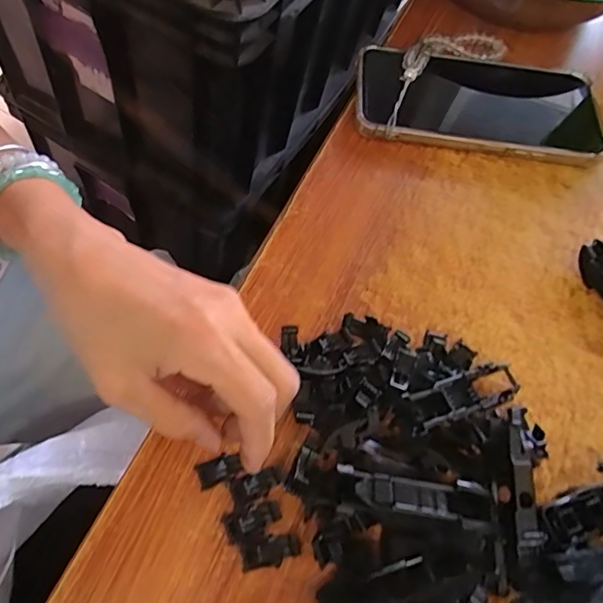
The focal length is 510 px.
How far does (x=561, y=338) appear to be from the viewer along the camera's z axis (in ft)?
1.036

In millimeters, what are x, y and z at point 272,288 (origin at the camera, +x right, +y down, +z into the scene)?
(-18, -8, 293)

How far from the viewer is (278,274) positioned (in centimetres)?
29.6

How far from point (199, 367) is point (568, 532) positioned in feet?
0.599

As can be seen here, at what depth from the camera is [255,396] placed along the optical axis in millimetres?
202

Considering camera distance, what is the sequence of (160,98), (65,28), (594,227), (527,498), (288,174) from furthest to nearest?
1. (288,174)
2. (160,98)
3. (65,28)
4. (594,227)
5. (527,498)

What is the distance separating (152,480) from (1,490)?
10.2cm

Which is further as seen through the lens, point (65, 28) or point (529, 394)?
point (65, 28)

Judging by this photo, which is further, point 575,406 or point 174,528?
point 575,406

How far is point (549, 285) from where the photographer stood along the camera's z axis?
1.081ft

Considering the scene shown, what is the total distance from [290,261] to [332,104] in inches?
21.21

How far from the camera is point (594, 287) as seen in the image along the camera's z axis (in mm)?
330

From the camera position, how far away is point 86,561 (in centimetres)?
22.5

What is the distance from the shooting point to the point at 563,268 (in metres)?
0.336

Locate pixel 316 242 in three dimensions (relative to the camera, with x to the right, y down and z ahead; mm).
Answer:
(7, -37, 311)

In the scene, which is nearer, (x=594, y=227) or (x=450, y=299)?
(x=450, y=299)

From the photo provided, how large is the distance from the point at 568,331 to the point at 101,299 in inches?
10.25

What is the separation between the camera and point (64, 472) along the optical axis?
0.949ft

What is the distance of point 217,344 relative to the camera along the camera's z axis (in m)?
0.194

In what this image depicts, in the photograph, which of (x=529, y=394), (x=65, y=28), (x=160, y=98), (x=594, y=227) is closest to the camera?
(x=529, y=394)

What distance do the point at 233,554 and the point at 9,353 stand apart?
0.770 ft

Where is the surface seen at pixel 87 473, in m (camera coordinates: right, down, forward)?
(-0.127, 0.101, 0.295)

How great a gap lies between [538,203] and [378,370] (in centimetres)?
16.8
